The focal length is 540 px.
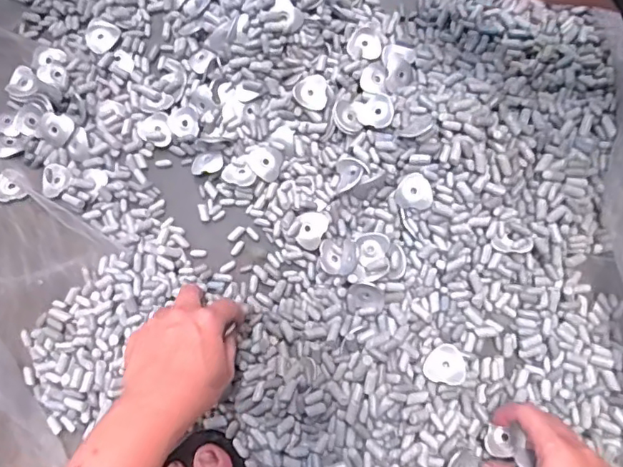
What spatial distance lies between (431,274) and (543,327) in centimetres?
11.2

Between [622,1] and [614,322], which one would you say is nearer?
[622,1]

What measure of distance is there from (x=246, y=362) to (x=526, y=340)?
258 millimetres

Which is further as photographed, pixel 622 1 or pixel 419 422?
pixel 419 422

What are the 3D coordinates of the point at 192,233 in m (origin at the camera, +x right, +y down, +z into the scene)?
(-0.122, 0.000, 0.545)

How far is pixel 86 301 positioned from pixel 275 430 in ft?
0.718

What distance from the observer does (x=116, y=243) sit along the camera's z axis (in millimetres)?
531

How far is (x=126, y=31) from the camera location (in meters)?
0.584

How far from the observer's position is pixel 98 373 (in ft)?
1.609

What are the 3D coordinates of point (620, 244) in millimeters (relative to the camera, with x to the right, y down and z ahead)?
(279, 9, 496)

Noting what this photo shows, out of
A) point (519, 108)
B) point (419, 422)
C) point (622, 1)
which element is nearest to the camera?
point (622, 1)

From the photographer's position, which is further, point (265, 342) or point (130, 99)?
point (130, 99)

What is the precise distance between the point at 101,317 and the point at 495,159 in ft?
1.300

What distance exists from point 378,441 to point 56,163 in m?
0.418

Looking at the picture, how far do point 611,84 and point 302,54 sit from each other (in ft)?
1.024

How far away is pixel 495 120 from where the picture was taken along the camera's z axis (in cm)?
50.4

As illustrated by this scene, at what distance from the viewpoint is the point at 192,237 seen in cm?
54.4

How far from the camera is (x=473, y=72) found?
52.7cm

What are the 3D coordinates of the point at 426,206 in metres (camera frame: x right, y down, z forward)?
(0.107, -0.025, 0.502)

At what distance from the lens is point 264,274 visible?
20.90 inches

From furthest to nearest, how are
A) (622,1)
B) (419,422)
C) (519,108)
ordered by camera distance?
(519,108)
(419,422)
(622,1)

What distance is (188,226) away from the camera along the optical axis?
54.7 cm

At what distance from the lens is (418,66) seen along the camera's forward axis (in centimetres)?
55.2
